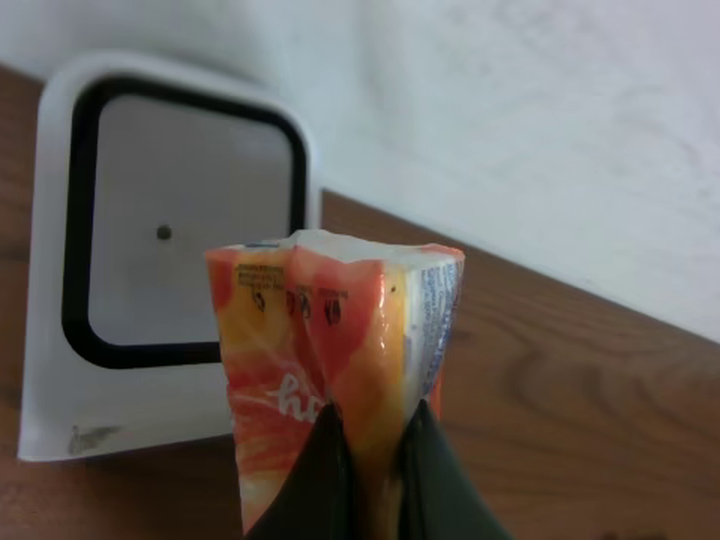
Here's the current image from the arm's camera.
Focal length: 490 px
Q1. quick check: point (536, 225) or point (201, 509) closer to cam?
A1. point (201, 509)

Q2. From where this photo was taken, how far away is point (128, 455)? (Unit: centimeters) Digits only.
A2. 19.0

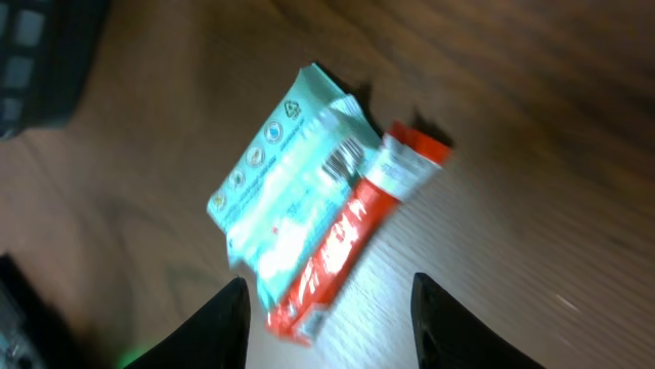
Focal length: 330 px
Q3. quick check: point (73, 52) or point (236, 192) closer to cam?
A3. point (236, 192)

Q4. From where this photo was taken, how far away is point (281, 34)? (Unit: centimeters) Digits only.
A4. 21.1

